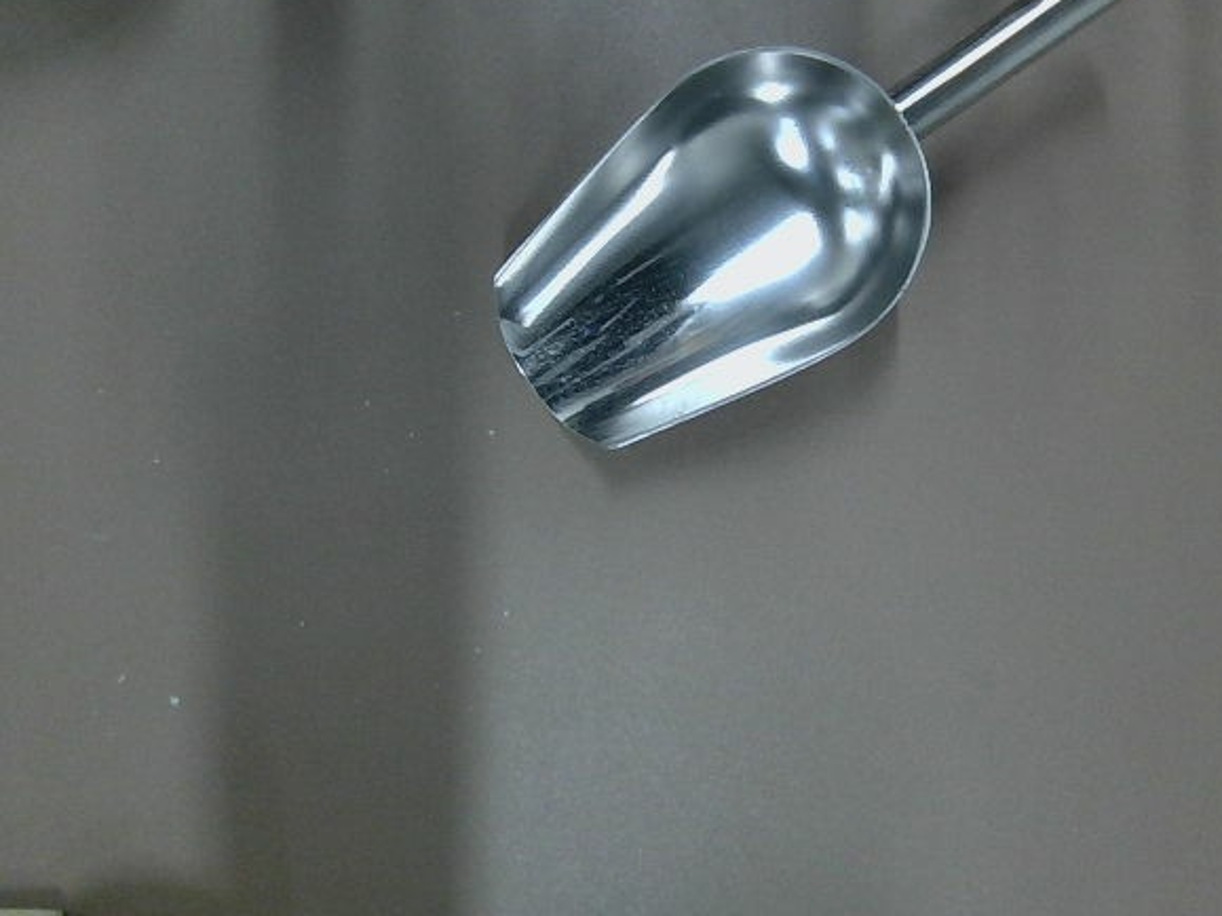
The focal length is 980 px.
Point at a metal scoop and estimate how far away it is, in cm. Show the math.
Position in the image: (748, 231)
Endpoints: (741, 53), (925, 237)
Apparent size = sqrt((925 - 741)^2 + (237 - 53)^2) = 260 px
Physical size: about 7.9 cm
Distance from the camera = focal length * physical size / apparent size = 980 * 7.9 / 260 = 29.8 cm
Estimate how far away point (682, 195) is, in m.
0.308
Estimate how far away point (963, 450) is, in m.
0.344
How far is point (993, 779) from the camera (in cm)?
34.7
